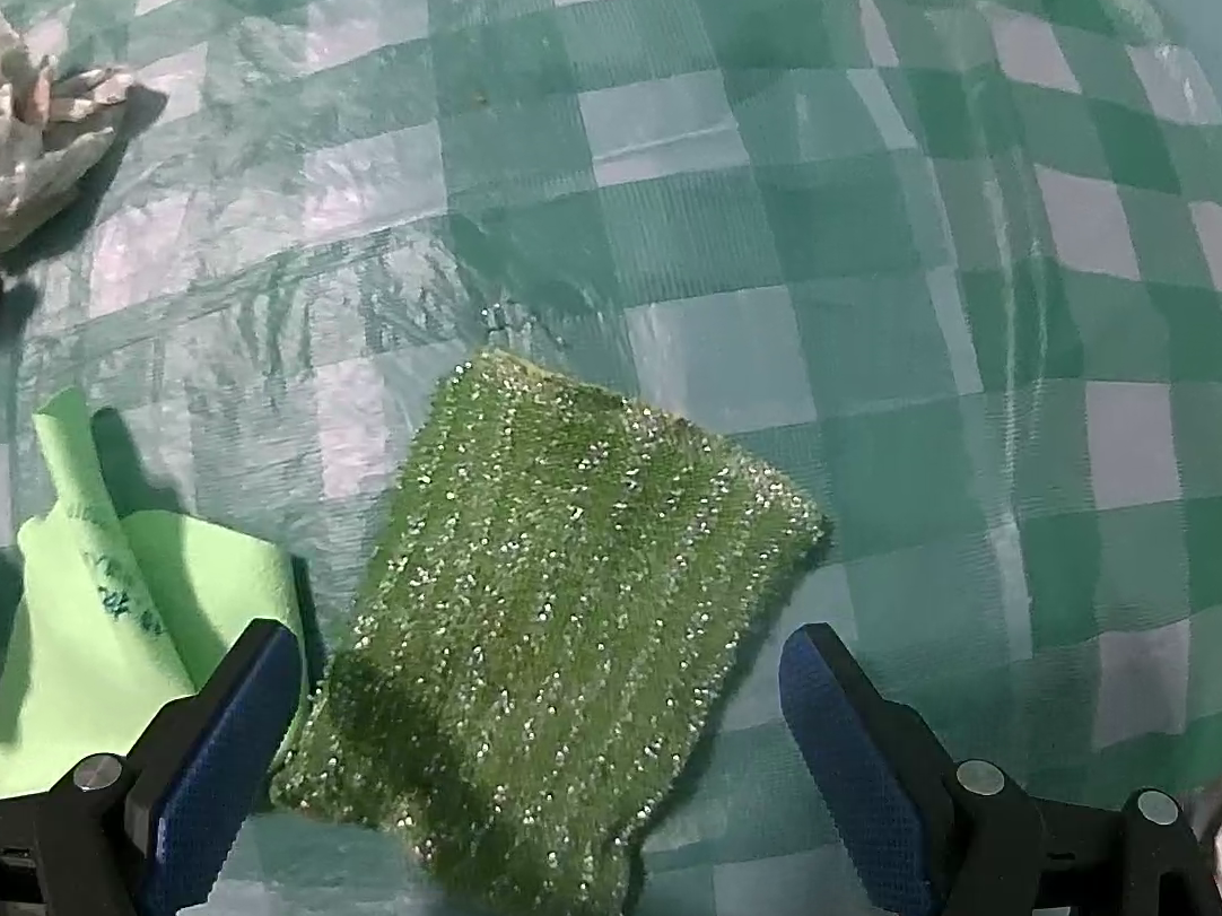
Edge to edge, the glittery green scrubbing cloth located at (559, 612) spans 3.0 in.
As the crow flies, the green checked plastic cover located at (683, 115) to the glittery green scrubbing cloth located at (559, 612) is 4.6 in.
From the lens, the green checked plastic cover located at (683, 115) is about 5.9 in away.
